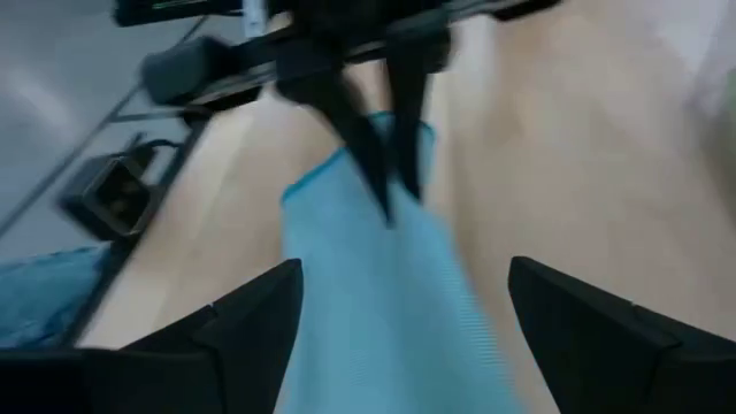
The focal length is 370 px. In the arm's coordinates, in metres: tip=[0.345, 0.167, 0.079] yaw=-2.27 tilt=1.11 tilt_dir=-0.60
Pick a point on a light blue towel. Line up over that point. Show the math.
Light blue towel: pixel (397, 355)
Spot straight below the gripper: (429, 375)
Offset right in the image ≈ -0.013 m
Offset up in the image ≈ 0.005 m
Image right, in the arm's axes = (cos(yaw), sin(yaw)) = (cos(-2.27), sin(-2.27)) = (-0.644, -0.765)
Image up, in the arm's axes = (-sin(yaw), cos(yaw)) = (0.765, -0.644)
Move = offset right × image right + offset up × image up = -0.013 × (-0.644, -0.765) + 0.005 × (0.765, -0.644) = (0.012, 0.007) m
Goal = tip + move = (0.345, 0.167) + (0.012, 0.007) = (0.357, 0.174) m
Distance to move = √(0.012² + 0.007²) = 0.014 m
Lined up before moving (within 0.02 m)? 0.014 < 0.02, so yes
